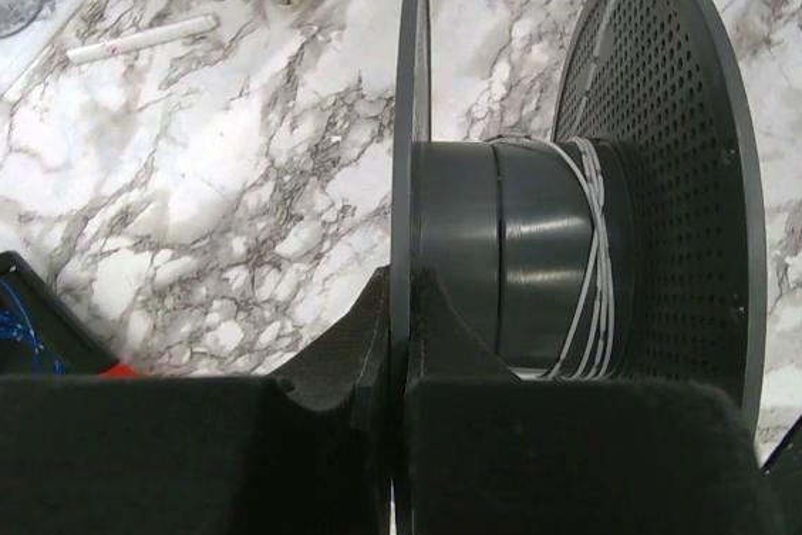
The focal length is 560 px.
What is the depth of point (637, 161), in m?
0.155
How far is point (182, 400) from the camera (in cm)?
3.2
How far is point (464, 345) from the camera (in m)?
0.092
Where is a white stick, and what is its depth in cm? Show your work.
Pixel: (155, 36)
Edges: (68, 59), (216, 20)
Size in pixels = √((216 − 68)² + (59 − 20)²) = 153 px
Actual size ≈ 12.6 cm
Distance from the camera = focal length × actual size ÷ size in pixels = 560 × 12.6 ÷ 153 = 46.1 cm
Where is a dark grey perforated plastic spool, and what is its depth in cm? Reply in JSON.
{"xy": [667, 96], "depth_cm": 14.0}
